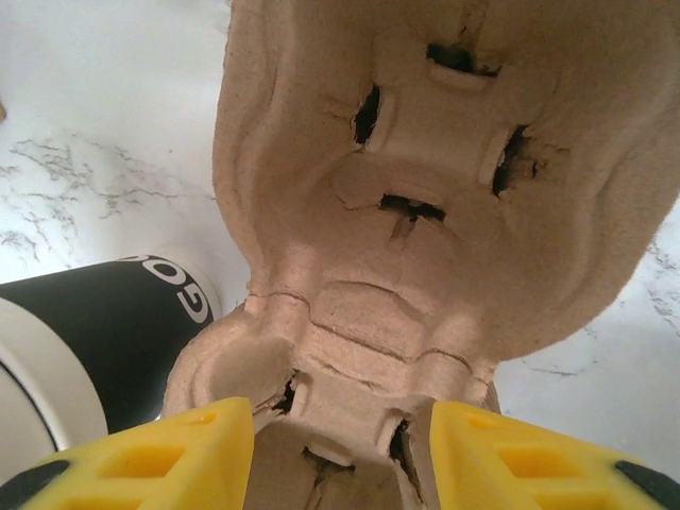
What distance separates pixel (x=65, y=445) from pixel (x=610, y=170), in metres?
around 0.150 metres
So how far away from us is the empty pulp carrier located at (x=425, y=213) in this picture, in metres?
around 0.139 metres
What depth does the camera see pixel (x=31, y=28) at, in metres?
around 0.201 metres
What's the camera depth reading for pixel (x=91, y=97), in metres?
around 0.203 metres
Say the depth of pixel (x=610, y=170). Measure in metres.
around 0.091 metres
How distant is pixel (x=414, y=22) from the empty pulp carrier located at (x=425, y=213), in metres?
around 0.057 metres
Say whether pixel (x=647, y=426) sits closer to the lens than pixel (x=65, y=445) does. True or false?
false
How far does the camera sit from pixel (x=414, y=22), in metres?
around 0.120 metres
